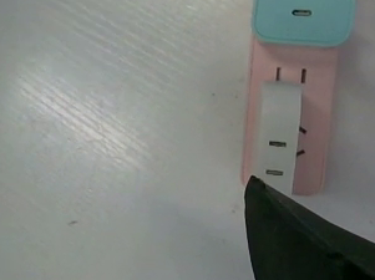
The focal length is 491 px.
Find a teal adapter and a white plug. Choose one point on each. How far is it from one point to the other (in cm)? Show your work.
Teal adapter: pixel (303, 15), depth ≈ 21.6 cm
White plug: pixel (281, 127), depth ≈ 21.1 cm
Difference in the image plane ≈ 5.1 cm
Depth difference = 21.6 − 21.1 = 0.5 cm
Straight-line distance = √(difference in the image plane² + depth difference²) = √(5.1² + 0.5²) = 5.1 cm
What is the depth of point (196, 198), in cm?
31.0
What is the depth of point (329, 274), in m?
0.09
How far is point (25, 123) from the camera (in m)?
0.34
